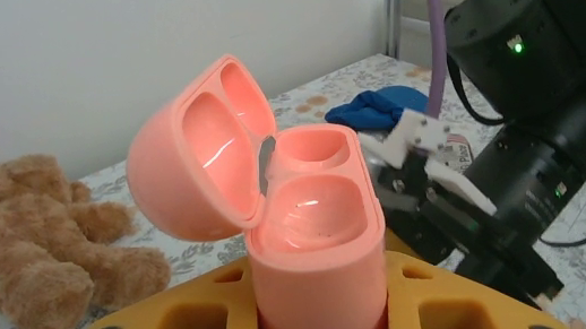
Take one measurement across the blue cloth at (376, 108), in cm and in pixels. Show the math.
Actual span ≈ 6.4 cm
Opposite edges: (373, 91), (380, 129)
Span in the image = sqrt((380 - 373)^2 + (129 - 91)^2) = 39 px
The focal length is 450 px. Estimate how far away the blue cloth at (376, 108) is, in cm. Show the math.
Depth = focal length * actual span / span in the image = 450 * 6.4 / 39 = 73.8 cm
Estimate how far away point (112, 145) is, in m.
0.723
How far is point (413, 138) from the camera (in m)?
0.223
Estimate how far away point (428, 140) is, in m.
0.223
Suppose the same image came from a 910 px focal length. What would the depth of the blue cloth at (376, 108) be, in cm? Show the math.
Depth = focal length * actual span / span in the image = 910 * 6.4 / 39 = 149.3 cm
